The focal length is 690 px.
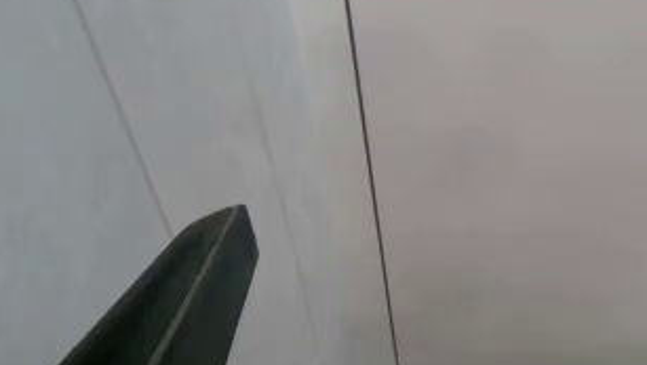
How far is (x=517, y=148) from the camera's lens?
1.706 feet

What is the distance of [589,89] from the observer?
47.8 centimetres

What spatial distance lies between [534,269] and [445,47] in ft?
0.734

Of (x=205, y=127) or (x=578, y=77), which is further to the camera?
(x=578, y=77)

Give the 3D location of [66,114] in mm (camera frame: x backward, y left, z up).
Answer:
(-232, 77, 20)

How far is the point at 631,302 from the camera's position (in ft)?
1.936

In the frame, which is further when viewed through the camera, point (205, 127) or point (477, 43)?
point (477, 43)

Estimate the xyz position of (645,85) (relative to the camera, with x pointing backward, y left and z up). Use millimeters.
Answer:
(-467, -231, 72)

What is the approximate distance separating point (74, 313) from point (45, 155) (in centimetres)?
5.0

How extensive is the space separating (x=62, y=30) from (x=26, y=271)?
0.075 m

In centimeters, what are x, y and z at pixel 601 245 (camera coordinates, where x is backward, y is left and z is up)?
(-56.1, -24.1, -5.3)

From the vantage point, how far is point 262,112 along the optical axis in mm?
416

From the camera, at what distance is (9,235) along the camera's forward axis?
20.3 centimetres

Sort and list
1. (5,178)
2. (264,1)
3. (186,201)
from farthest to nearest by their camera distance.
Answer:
1. (264,1)
2. (186,201)
3. (5,178)

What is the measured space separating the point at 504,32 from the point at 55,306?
34.8 centimetres

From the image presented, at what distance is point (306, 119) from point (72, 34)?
0.293 meters

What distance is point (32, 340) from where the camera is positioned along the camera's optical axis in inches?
8.22

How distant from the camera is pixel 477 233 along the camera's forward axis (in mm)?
574

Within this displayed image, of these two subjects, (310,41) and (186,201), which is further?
(310,41)

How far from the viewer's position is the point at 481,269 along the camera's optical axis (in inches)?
23.73

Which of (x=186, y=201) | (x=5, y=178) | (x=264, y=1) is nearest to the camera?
(x=5, y=178)

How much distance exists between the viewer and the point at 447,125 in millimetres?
520

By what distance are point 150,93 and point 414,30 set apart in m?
0.243
